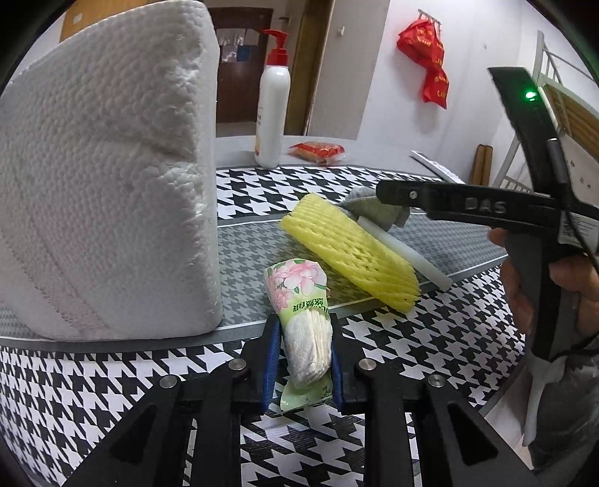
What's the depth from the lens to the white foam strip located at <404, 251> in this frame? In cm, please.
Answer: 20 cm
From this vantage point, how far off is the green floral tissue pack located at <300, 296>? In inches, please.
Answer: 5 in
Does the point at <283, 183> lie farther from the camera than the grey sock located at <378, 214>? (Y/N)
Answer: Y
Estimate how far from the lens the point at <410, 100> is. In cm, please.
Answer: 108 cm
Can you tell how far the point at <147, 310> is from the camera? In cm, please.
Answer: 10 cm
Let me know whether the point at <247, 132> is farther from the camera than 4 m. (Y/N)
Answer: N
